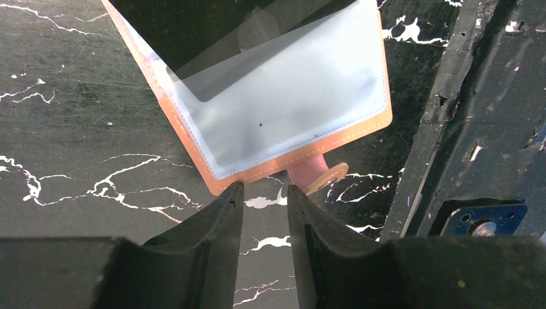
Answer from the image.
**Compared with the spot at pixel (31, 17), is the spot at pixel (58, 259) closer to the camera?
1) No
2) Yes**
2) Yes

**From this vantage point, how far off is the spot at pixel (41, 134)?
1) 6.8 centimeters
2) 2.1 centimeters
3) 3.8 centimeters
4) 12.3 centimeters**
4) 12.3 centimeters

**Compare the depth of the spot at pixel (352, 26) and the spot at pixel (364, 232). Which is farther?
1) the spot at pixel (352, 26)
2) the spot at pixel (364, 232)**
2) the spot at pixel (364, 232)

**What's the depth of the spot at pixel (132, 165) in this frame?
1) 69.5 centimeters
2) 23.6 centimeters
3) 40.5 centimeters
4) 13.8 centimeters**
4) 13.8 centimeters

